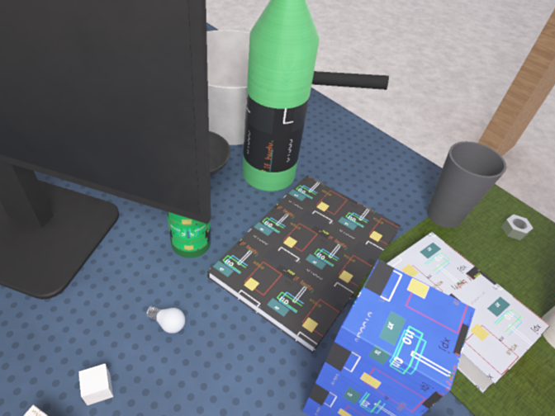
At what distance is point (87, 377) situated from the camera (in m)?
0.423

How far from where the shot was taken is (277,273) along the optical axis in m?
0.548

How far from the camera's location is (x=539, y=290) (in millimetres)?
591

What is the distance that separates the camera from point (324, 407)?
16.27 inches

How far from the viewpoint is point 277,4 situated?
487mm

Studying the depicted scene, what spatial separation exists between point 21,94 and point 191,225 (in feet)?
0.761

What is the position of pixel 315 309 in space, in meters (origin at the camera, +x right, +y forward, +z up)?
(0.046, 0.518, -0.125)

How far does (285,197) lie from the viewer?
642 mm

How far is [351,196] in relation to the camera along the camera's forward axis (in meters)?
0.681

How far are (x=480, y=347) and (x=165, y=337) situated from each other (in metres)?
0.361

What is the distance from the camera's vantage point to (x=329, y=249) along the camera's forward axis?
0.584m

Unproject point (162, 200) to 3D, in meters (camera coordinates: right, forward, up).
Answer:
(-0.118, 0.422, 0.008)

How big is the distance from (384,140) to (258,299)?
0.421m

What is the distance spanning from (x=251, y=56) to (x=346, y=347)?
1.221 feet

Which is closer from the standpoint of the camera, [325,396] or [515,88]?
[325,396]

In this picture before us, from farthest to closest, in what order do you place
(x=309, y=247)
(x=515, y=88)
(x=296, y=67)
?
1. (x=515, y=88)
2. (x=309, y=247)
3. (x=296, y=67)
